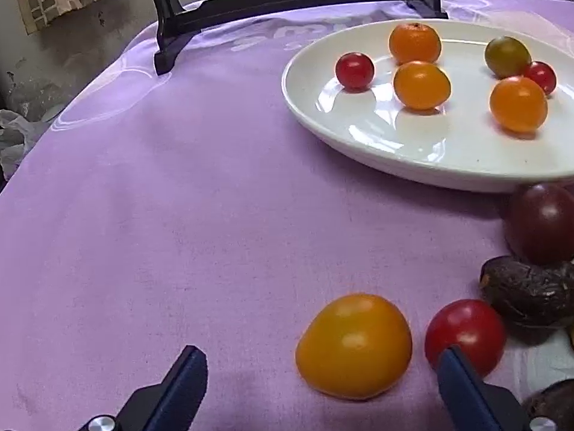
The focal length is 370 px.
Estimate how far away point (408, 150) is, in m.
0.213
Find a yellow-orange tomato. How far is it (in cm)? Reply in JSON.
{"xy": [355, 348], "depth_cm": 11.7}
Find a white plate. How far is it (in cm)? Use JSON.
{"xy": [458, 147], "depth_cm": 21.0}
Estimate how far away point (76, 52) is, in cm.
91.8
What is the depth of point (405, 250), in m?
0.174
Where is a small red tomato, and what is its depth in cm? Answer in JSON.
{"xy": [468, 324], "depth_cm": 12.1}
